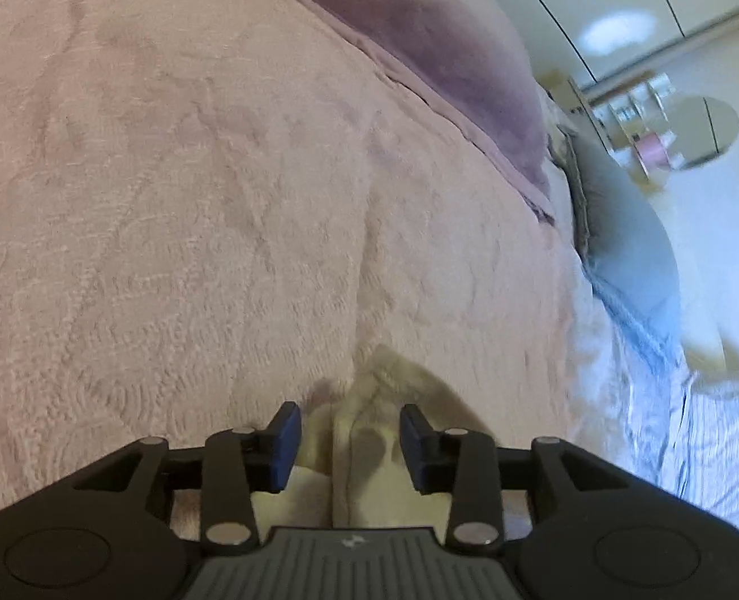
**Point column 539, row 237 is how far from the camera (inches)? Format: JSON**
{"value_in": 20.5}

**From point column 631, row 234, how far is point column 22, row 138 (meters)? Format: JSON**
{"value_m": 0.825}

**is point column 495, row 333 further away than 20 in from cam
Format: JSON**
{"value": false}

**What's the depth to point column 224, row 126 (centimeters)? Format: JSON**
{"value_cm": 20.7}

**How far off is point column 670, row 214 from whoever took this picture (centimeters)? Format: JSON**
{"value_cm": 123.5}

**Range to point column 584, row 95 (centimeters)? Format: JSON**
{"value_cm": 172.6}

